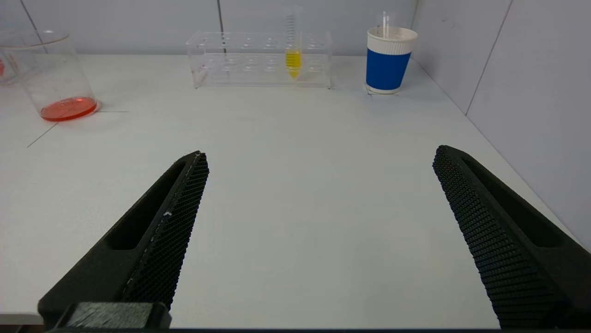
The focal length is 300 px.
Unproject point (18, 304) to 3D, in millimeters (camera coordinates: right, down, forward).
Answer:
(-203, 97, 218)

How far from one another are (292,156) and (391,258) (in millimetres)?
168

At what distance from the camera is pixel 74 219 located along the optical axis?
11.10 inches

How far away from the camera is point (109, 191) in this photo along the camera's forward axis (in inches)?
12.34

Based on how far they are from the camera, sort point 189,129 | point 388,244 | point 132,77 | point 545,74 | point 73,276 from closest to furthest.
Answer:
point 73,276 < point 388,244 < point 545,74 < point 189,129 < point 132,77

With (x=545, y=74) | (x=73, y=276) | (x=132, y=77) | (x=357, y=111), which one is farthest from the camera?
(x=132, y=77)

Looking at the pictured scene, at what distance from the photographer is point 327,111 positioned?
0.456 meters

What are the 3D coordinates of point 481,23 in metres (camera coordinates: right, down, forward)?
(0.252, -0.201, 0.410)

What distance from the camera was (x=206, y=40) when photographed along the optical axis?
0.612m

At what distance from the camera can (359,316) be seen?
21.4 cm

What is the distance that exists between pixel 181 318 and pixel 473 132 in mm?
415

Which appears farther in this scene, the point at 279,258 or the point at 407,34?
the point at 407,34

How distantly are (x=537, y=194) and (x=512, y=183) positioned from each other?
0.080 ft

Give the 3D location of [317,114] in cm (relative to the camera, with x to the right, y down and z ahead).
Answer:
(3.0, -8.3, 44.7)

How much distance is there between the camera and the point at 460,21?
464 millimetres

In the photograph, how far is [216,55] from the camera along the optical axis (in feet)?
1.865

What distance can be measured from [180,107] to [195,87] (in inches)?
2.83

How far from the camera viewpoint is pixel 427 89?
521 millimetres

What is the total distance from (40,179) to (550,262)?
42.8cm

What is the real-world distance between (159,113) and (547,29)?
48.5cm

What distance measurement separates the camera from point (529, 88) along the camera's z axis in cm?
32.9

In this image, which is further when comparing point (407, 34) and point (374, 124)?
point (407, 34)

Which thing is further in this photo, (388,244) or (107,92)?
(107,92)
